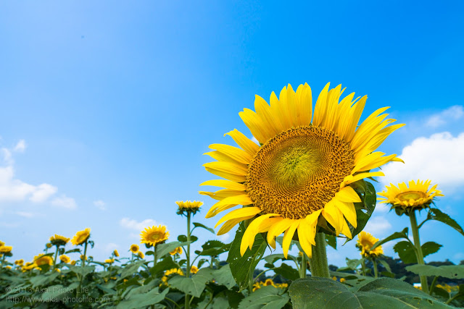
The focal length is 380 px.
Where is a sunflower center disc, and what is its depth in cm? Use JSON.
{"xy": [299, 171], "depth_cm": 49.6}
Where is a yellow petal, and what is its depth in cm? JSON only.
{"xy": [225, 184], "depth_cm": 51.9}
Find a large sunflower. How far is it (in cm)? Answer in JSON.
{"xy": [297, 165], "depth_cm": 50.3}
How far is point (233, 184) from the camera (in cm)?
52.7
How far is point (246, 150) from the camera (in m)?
0.562
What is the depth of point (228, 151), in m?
0.548
